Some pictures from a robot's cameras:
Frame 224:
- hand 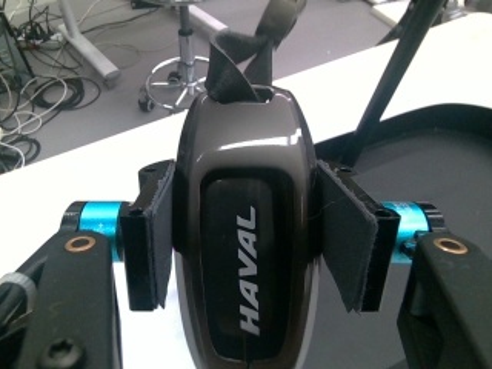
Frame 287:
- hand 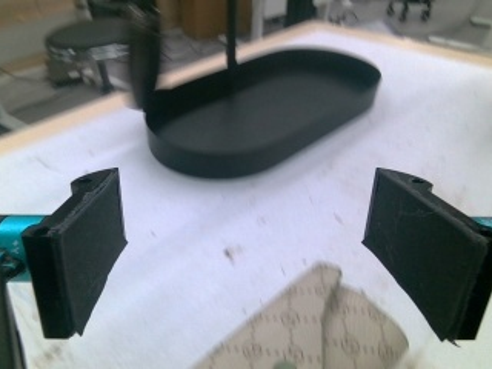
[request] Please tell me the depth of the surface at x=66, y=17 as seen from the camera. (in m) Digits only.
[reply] 1.584
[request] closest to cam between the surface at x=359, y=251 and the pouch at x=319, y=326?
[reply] pouch at x=319, y=326
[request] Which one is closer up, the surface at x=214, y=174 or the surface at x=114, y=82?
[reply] surface at x=214, y=174
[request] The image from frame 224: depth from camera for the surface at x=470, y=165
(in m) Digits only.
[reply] 0.303
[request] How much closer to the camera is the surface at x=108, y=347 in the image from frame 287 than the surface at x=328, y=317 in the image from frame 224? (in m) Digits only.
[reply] 0.033
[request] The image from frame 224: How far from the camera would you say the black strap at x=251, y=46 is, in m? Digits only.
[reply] 0.131
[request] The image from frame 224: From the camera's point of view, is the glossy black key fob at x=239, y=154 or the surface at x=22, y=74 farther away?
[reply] surface at x=22, y=74
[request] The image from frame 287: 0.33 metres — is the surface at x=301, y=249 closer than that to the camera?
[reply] yes
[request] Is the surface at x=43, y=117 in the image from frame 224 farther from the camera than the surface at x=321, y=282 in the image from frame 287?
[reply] yes
